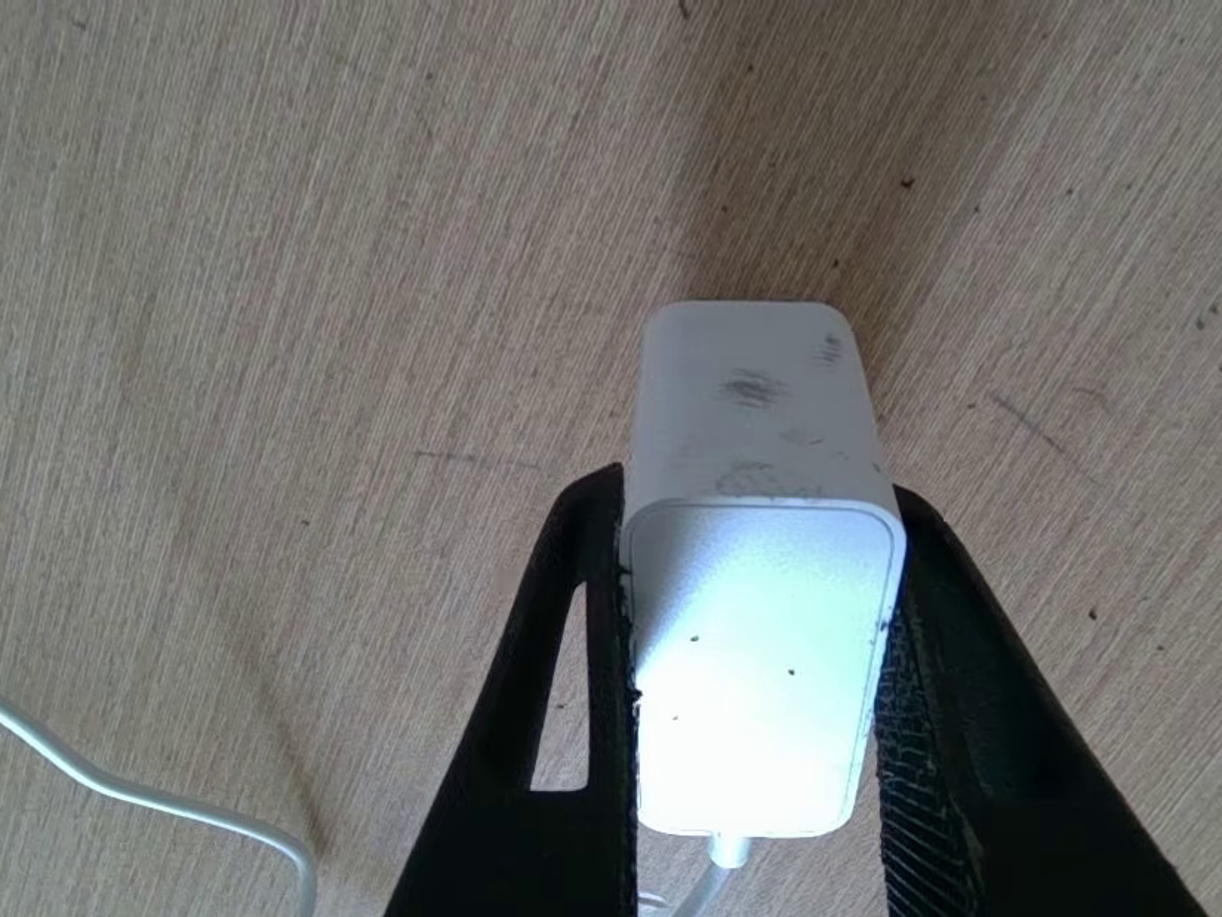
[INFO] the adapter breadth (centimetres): 3.0
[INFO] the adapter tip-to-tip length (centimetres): 7.0
